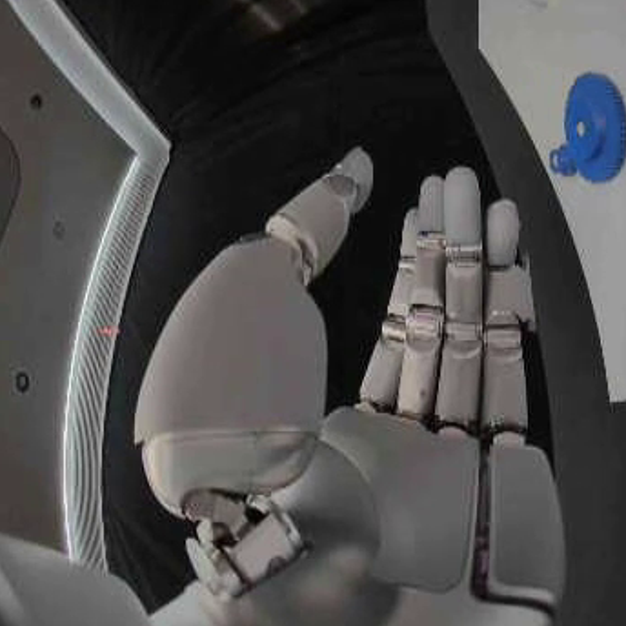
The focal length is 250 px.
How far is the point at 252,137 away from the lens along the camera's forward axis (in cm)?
100.4

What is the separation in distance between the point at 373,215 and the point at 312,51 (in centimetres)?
84.0

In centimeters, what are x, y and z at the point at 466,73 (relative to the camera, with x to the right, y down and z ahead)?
(26.2, -33.0, 28.4)

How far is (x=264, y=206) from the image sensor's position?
34.34 inches

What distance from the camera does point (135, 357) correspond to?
1.090m

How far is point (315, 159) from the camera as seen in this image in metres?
0.810

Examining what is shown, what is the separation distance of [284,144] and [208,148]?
1.834 feet

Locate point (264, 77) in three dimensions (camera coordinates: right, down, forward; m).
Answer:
(-0.297, -0.997, 1.064)

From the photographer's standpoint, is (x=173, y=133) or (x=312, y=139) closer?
(x=312, y=139)

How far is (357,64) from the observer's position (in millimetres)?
811

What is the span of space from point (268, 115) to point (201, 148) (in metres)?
0.482

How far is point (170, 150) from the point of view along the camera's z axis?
134.9 cm

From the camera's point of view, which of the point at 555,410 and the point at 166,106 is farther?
the point at 166,106

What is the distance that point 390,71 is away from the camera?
731mm

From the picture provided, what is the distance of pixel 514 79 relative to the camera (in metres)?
0.155

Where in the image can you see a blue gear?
[590, 124]

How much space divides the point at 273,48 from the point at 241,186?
0.645 meters

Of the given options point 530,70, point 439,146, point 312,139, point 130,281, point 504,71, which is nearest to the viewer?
point 530,70
